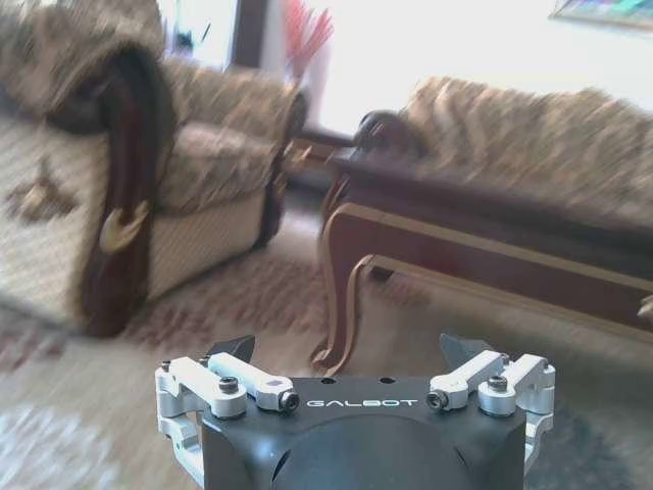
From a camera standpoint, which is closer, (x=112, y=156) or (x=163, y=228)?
(x=112, y=156)

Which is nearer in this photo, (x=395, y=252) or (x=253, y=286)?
(x=395, y=252)

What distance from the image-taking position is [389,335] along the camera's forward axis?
1206 mm

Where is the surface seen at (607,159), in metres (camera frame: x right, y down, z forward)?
(1.532, -0.494, 2.180)

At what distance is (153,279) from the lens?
3.349ft

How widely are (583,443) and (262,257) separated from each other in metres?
1.166

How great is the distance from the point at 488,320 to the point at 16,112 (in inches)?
56.69

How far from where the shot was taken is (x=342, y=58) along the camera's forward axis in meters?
2.759

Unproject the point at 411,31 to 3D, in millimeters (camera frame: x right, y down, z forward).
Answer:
(545, -1423, 2596)

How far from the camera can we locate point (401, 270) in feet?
2.744

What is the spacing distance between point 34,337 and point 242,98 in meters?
1.016

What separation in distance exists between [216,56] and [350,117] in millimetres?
970

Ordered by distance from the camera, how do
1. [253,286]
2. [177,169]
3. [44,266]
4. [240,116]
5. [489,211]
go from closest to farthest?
[489,211]
[44,266]
[177,169]
[253,286]
[240,116]

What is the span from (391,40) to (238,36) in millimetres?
998

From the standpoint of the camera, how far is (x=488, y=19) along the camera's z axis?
8.065 feet

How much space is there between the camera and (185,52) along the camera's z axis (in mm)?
2650

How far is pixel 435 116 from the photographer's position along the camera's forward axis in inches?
77.28

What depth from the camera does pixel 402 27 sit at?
2604mm

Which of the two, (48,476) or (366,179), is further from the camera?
(366,179)

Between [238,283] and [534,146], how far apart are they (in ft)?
6.169

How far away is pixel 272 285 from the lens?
4.541 feet

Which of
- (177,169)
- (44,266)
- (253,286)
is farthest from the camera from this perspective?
(253,286)

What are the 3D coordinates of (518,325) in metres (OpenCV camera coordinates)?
(0.704, 0.277, 1.473)
